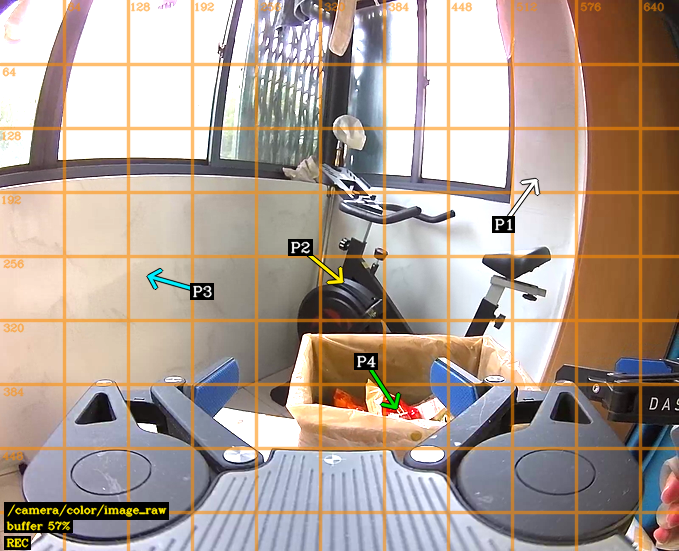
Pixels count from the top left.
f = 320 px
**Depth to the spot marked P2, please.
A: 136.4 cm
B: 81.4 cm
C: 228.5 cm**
A

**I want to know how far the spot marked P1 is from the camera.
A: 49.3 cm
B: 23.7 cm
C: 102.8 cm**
C

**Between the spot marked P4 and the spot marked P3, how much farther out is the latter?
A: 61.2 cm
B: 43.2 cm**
A

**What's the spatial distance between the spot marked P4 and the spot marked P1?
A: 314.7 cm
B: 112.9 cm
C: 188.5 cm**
B

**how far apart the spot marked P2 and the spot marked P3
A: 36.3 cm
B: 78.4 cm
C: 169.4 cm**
B

